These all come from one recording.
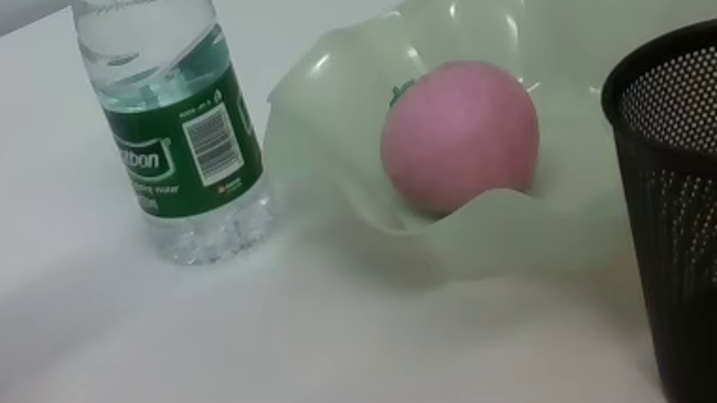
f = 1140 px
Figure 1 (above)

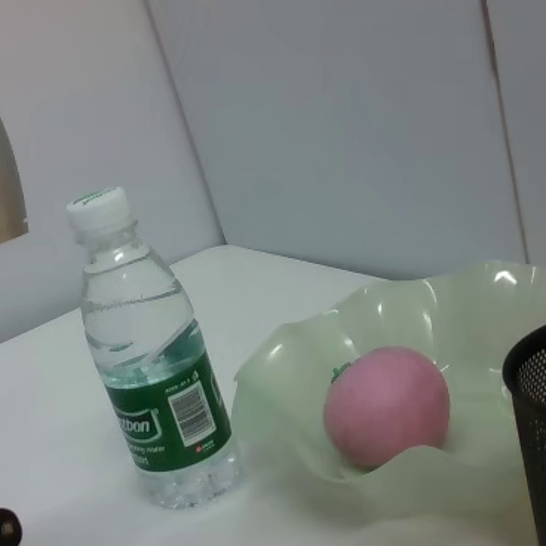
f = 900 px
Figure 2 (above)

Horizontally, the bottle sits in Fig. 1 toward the left.
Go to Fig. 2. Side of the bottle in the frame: left.
